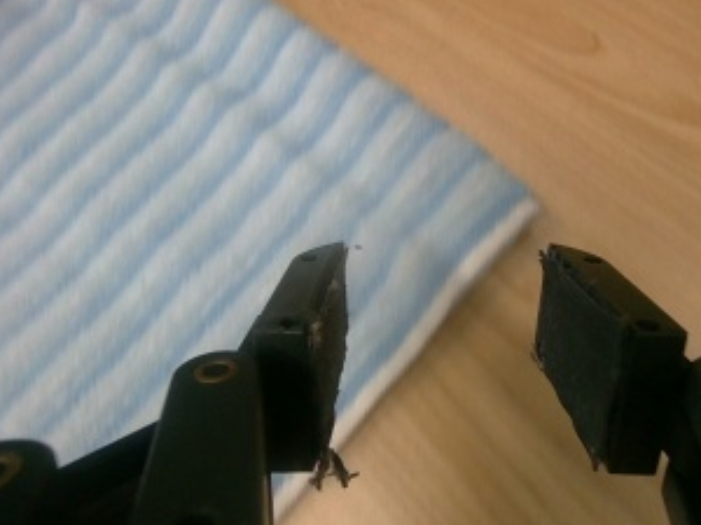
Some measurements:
the cloth @ (134, 218) depth estimate: 8.5 inches
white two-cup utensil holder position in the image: no white two-cup utensil holder in view
range to point (522, 358): 6.6 inches
point (515, 381) depth from viewpoint: 6.6 inches
